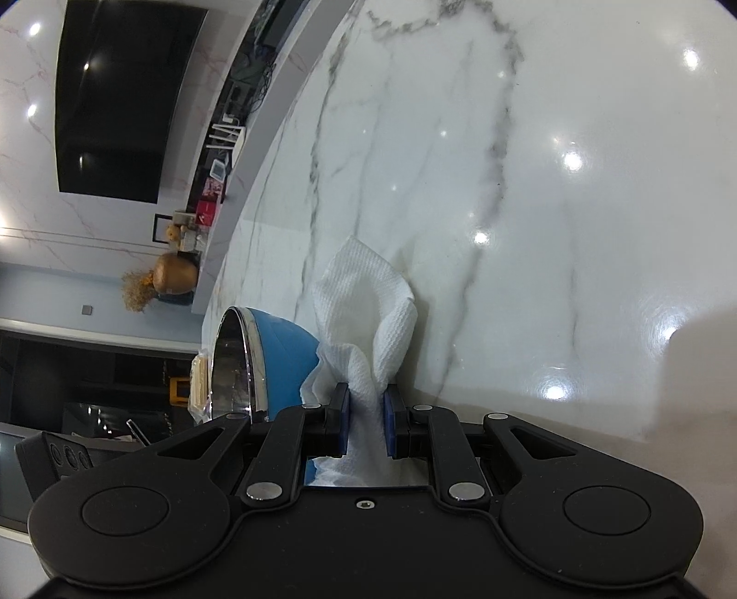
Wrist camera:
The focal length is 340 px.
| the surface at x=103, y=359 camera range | 2.25 m. |
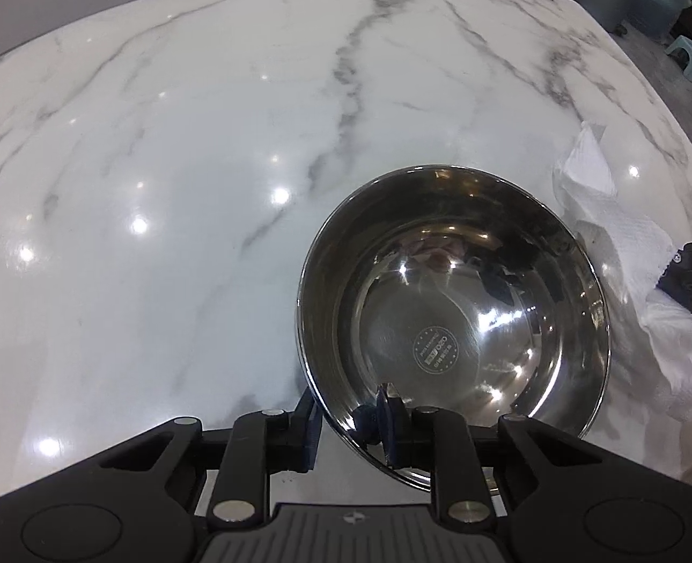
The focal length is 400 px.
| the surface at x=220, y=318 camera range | 0.20 m. |
